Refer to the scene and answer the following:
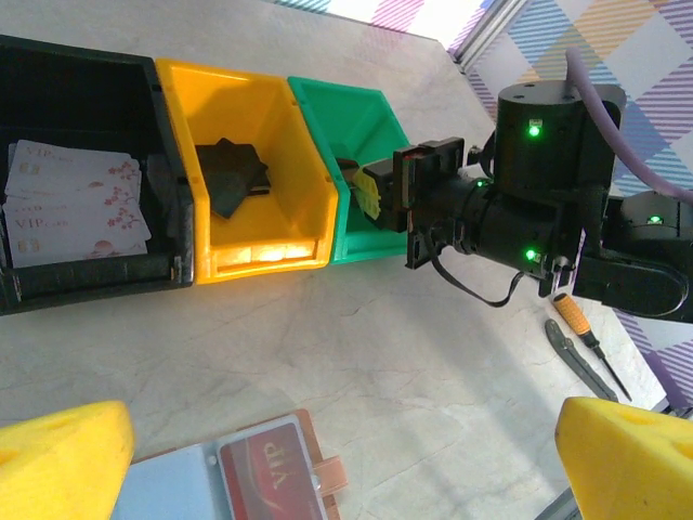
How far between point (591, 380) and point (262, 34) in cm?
60.9

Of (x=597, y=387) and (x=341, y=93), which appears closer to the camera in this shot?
(x=341, y=93)

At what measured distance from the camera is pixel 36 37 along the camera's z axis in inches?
15.19

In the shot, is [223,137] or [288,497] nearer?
[288,497]

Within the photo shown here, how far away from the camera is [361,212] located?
1.472 feet

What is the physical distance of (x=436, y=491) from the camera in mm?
356

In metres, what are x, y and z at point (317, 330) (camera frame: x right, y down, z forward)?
(-0.020, 0.061, 0.377)

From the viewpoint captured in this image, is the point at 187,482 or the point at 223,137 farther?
the point at 223,137

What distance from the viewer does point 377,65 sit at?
2.153 ft

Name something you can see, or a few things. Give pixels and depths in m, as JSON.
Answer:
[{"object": "card holder", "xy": [174, 491], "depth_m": 0.259}, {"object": "screwdriver", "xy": [585, 339], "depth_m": 0.550}, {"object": "yellow bin", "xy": [244, 232], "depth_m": 0.387}, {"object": "black bin", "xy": [99, 108], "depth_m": 0.339}, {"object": "red VIP card", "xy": [265, 477], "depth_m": 0.285}]

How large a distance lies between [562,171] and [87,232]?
12.94 inches

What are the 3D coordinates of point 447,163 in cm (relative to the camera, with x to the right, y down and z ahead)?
(8.8, -8.1, 34.8)

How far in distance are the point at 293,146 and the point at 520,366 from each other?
344 millimetres

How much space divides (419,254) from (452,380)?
0.476 ft

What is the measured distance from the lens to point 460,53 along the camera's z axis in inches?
33.80

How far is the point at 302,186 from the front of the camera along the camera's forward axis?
15.12 inches

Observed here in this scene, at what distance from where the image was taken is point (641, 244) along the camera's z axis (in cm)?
24.0

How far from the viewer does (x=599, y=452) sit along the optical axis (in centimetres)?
8.0
